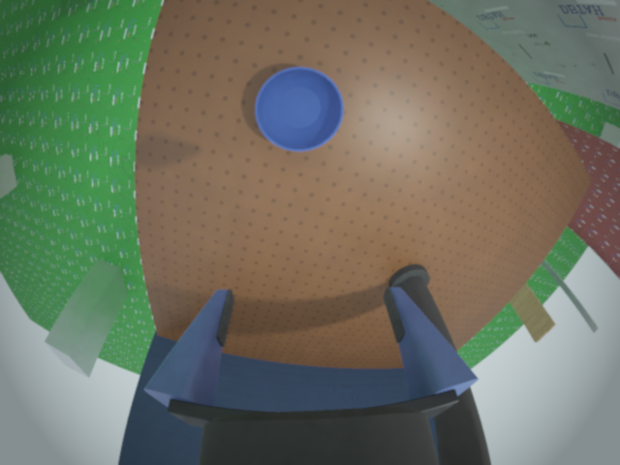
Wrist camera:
How far off is the bowl near x=299, y=108 from whoever took this picture? [millimeters] Tell me briefly. The bowl near x=299, y=108 is at a depth of 295 mm.
What is the distance between the bowl near x=299, y=108 and the spot at x=415, y=199, measured point to point? [millimeters] Answer in a sentence. The vector from the bowl near x=299, y=108 to the spot at x=415, y=199 has a length of 236 mm.
Do you think the spot at x=355, y=253 or the spot at x=184, y=323 is closer to the camera? Answer in a sentence. Weighing the spot at x=355, y=253 against the spot at x=184, y=323 for camera distance, the nearer is the spot at x=355, y=253.
Can you estimate how far the spot at x=520, y=201 is from the spot at x=246, y=303? [millimeters] Answer in a sentence. The spot at x=246, y=303 and the spot at x=520, y=201 sit about 651 mm from each other.
Nearer to camera: the spot at x=294, y=291, or the spot at x=415, y=199? Answer in a sentence. In the comparison between the spot at x=294, y=291 and the spot at x=415, y=199, the closer to the camera is the spot at x=415, y=199.
If I drew a straight line from the spot at x=184, y=323 to the spot at x=355, y=253, how long would it be? [millimeters] Answer in a sentence. The distance of the spot at x=184, y=323 from the spot at x=355, y=253 is about 465 mm.
Q: distance between the spot at x=294, y=291 and the spot at x=500, y=217? [millimeters] Answer in a sentence. The spot at x=294, y=291 and the spot at x=500, y=217 sit about 472 mm from each other.
